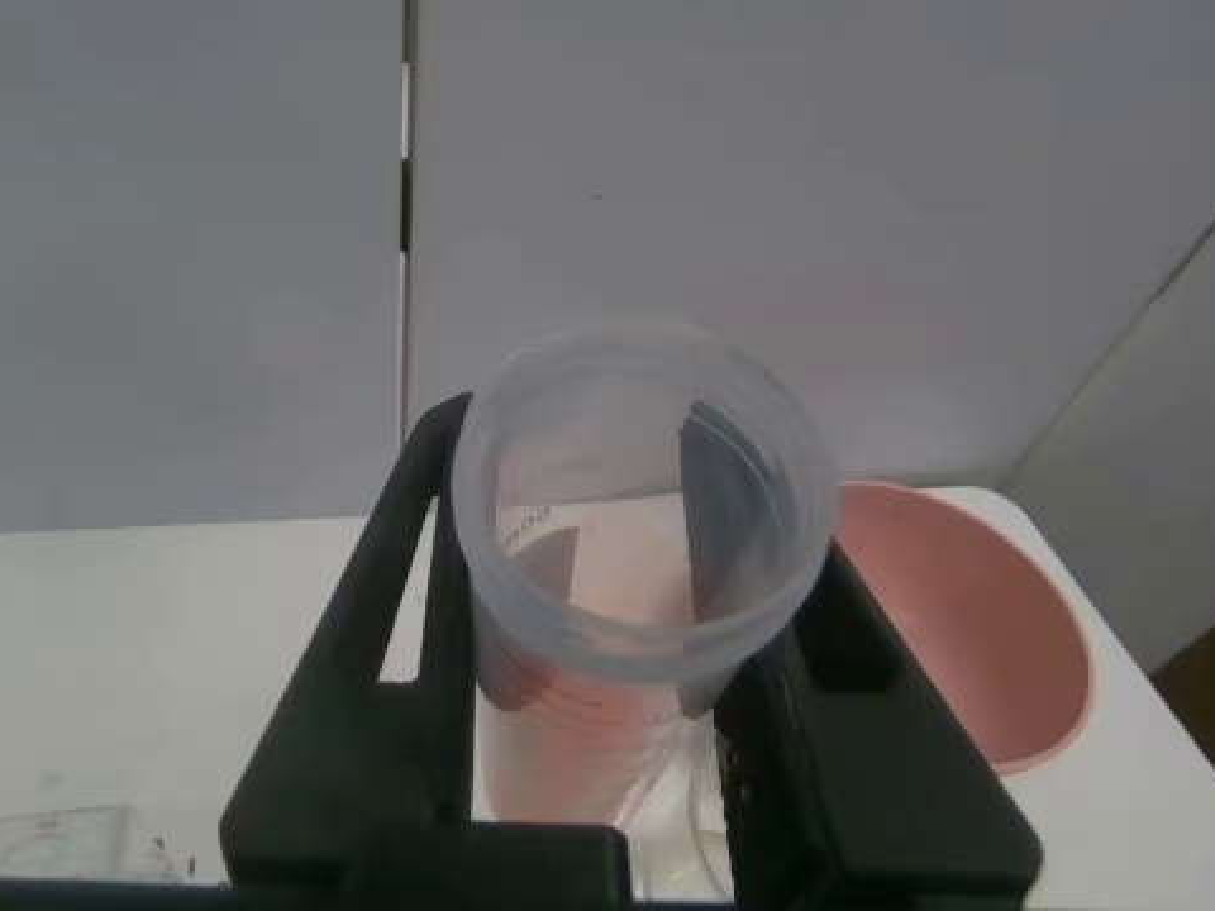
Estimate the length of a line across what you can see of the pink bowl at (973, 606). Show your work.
Actual span ≈ 13.8 cm
Edge pixels: (887, 483), (1069, 742)
Apparent span = sqrt((1069 - 887)^2 + (742 - 483)^2) = 317 px
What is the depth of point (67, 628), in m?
0.389
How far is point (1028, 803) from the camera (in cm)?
38.3
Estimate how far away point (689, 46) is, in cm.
29.7
